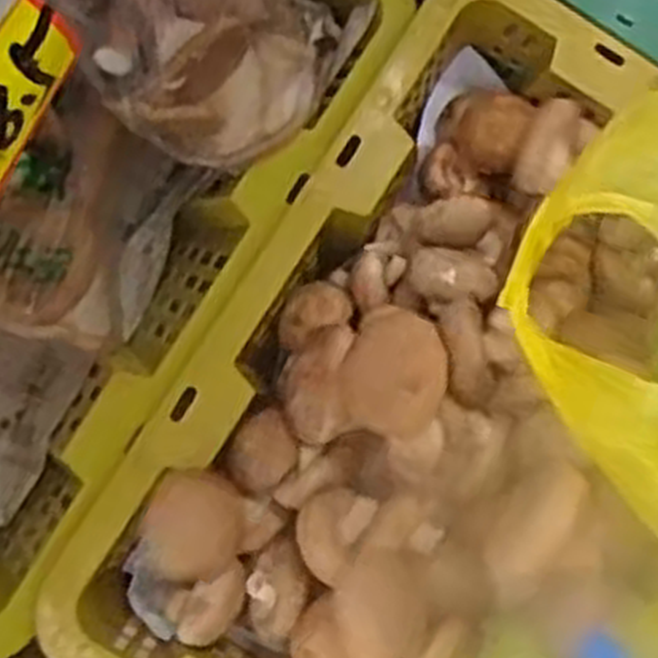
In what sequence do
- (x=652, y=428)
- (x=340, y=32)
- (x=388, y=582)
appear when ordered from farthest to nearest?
(x=340, y=32)
(x=388, y=582)
(x=652, y=428)

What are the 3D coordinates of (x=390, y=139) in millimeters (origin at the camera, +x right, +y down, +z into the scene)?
(30, -91, 522)

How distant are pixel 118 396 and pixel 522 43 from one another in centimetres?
26.8

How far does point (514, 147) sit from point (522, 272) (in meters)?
0.124

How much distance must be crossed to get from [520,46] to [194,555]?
0.301 meters

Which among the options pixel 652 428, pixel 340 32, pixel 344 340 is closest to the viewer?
pixel 652 428

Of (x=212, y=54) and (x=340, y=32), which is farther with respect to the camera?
(x=340, y=32)

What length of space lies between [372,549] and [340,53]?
254mm

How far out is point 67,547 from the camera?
500 mm

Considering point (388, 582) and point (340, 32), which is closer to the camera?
point (388, 582)

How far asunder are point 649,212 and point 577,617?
0.543 feet

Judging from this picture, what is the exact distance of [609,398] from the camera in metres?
0.391

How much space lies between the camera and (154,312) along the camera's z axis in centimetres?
56.0

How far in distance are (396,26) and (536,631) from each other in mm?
297

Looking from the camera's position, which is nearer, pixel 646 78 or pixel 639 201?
pixel 639 201

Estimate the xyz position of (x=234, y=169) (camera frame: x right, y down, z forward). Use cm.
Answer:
(-4.4, -7.5, 51.9)

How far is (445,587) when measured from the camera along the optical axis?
45.1cm

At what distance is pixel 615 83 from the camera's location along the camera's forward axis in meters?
0.528

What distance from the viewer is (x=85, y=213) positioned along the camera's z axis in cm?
52.6

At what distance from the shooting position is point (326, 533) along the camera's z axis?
0.460 metres

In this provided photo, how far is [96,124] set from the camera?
1.720ft

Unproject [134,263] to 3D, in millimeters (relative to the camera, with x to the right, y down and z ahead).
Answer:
(-102, -35, 587)

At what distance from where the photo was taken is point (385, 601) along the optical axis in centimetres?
42.9
